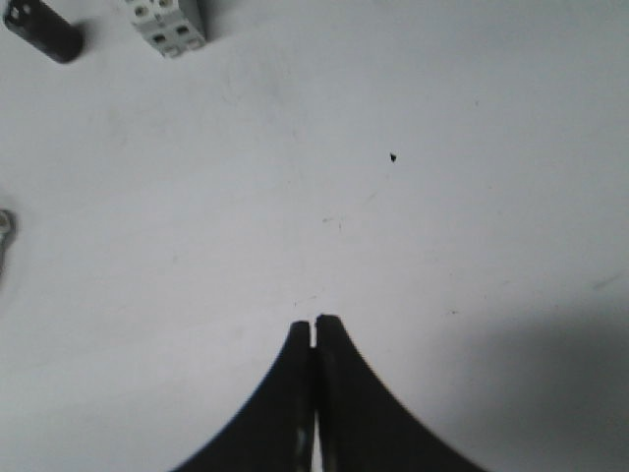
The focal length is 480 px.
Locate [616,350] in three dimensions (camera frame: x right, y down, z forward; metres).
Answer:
(0.164, 0.068, 0.263)

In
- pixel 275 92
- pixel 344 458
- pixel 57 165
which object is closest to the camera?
pixel 344 458

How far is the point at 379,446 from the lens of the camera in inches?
2.57

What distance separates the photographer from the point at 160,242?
0.335m

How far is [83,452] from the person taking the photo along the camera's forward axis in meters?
0.319

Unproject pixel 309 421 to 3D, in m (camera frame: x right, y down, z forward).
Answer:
(0.000, 0.029, 0.073)

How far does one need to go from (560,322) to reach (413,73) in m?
0.176

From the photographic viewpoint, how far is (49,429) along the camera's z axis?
32.7 centimetres

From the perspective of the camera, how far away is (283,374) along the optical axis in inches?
3.44

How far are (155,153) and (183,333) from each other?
0.129 m

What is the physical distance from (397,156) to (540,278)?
4.35 inches

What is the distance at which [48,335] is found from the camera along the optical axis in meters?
0.340

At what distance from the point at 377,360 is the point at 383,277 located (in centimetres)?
4.9

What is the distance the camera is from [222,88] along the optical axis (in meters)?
0.347

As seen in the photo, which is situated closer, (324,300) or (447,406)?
(447,406)

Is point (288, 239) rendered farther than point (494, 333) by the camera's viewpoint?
Yes

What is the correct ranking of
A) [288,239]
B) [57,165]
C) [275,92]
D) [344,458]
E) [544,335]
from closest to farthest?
1. [344,458]
2. [544,335]
3. [288,239]
4. [275,92]
5. [57,165]

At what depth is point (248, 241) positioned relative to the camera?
0.321 m

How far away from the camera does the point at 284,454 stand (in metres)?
0.064

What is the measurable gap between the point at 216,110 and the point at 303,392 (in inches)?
11.50

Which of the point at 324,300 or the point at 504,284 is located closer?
the point at 504,284

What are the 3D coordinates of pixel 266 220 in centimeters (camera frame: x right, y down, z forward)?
(-3.0, -0.3, 32.1)

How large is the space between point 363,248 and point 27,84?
0.974 feet
